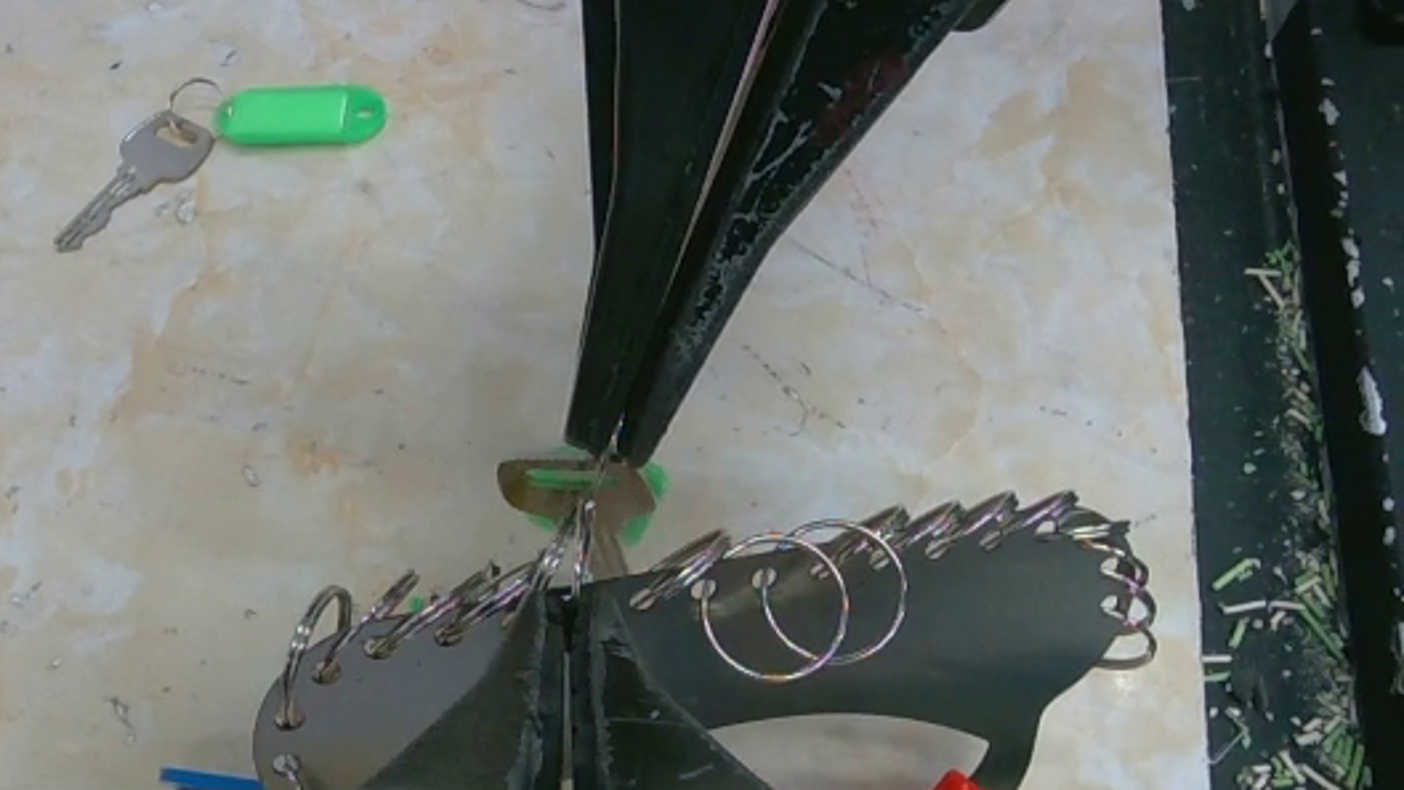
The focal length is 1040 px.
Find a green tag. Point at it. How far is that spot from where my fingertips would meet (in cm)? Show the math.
Where the fingertips would meet: at (573, 625), depth: about 14.9 cm
Green tag: at (272, 115), depth: about 29.2 cm
Forward = object depth - fingertip depth = 29.2 - 14.9 = 14.3 cm
Right of the fingertips: about -8.4 cm
Down from the fingertips: about -12.5 cm
Distance = sqrt(forward^2 + right^2 + down^2) = sqrt(14.3^2 + (-8.4)^2 + (-12.5)^2) = 20.8 cm
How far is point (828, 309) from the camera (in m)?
0.266
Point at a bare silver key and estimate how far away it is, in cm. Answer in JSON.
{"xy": [166, 144], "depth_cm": 29.5}
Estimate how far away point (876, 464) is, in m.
0.247
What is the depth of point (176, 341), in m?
0.267
